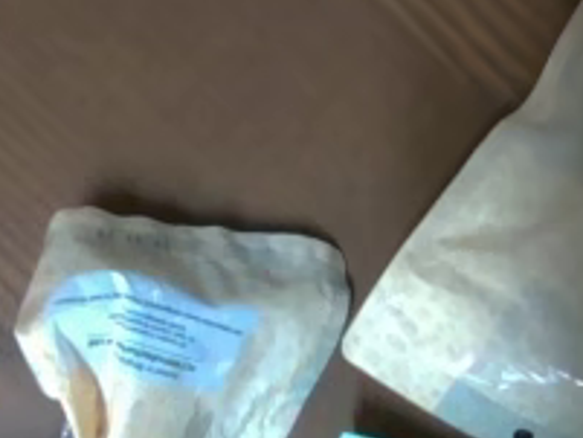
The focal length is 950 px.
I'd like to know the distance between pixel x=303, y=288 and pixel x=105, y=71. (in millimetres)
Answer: 118 millimetres
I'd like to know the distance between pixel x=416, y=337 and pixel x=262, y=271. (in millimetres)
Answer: 63 millimetres
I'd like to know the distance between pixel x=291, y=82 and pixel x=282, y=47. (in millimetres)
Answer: 14 millimetres
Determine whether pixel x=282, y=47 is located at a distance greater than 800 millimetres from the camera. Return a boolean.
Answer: false
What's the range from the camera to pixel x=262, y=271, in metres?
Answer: 0.344 metres
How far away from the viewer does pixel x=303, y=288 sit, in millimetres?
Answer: 348 millimetres
